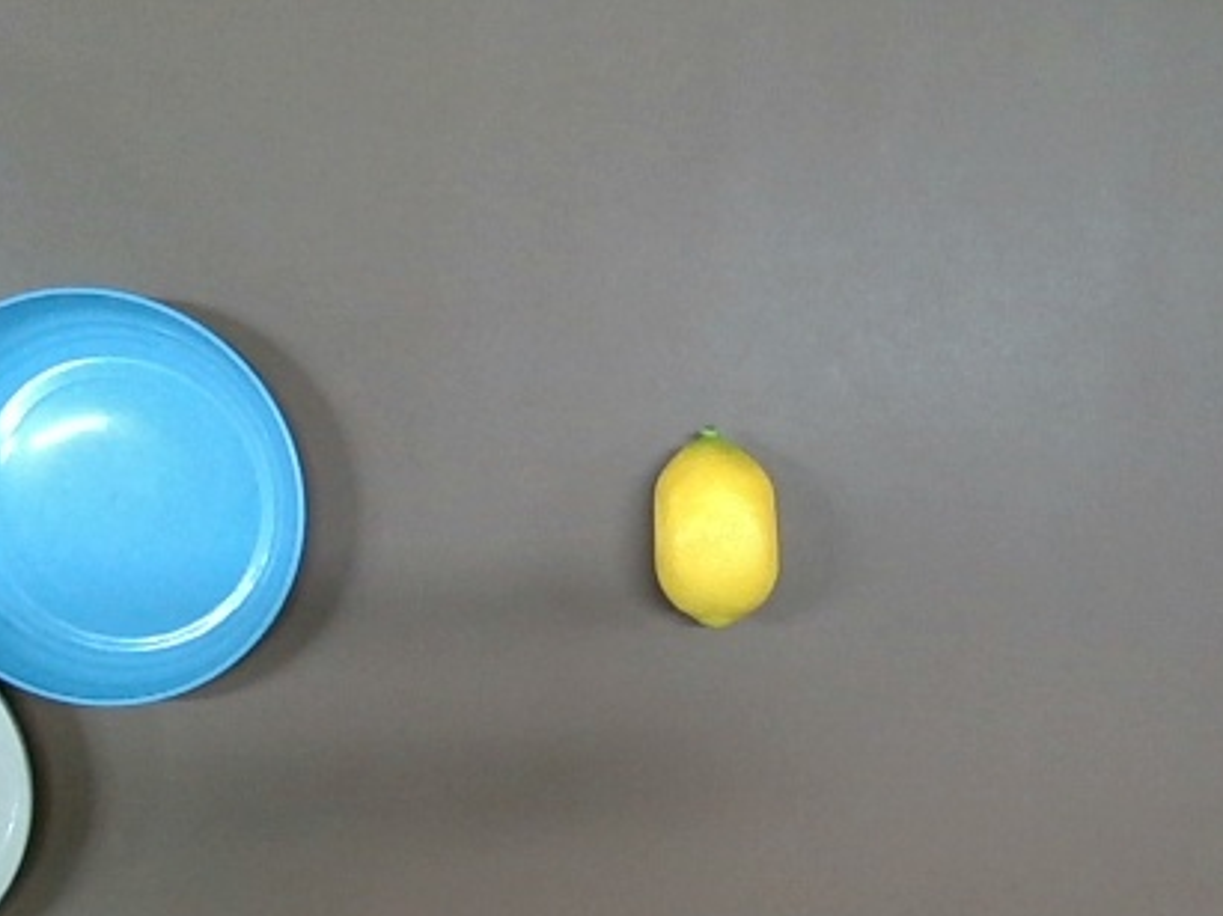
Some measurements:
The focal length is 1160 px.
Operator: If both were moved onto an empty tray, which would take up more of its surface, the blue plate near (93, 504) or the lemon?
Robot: The blue plate
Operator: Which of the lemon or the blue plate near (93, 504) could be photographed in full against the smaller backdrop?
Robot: The lemon
